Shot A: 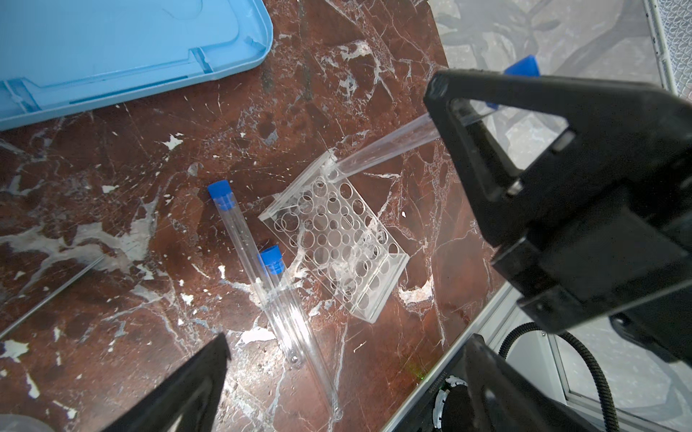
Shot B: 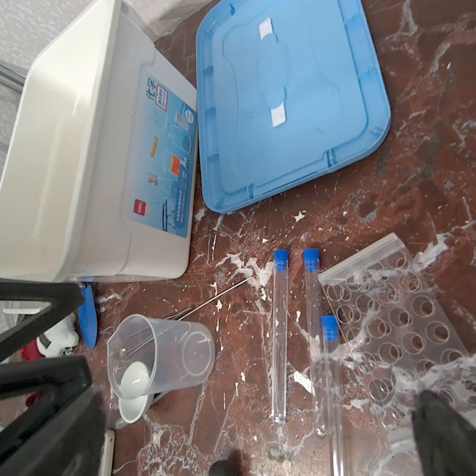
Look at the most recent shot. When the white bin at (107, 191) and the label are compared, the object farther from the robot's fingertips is the label.
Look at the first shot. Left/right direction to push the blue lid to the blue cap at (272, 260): right.
